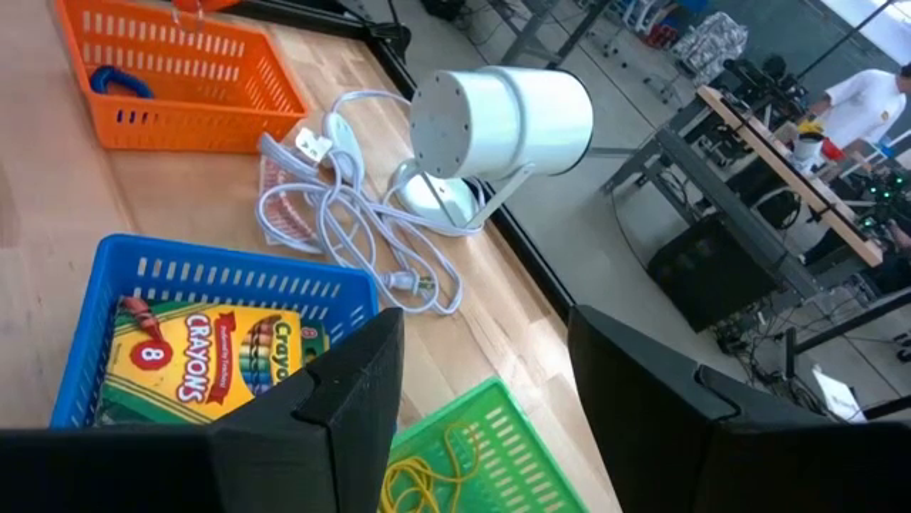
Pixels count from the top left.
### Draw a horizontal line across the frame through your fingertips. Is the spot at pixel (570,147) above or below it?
above

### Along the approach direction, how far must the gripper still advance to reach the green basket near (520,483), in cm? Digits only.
14.8

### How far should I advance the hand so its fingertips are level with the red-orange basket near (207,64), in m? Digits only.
0.345

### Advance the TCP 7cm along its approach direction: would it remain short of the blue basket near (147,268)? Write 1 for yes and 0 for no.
1

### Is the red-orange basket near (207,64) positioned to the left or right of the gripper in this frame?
left

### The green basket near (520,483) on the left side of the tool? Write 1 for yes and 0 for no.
0

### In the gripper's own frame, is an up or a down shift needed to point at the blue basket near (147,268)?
down

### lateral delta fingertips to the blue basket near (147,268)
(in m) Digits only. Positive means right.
-0.178

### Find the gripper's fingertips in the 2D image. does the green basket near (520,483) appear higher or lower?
lower

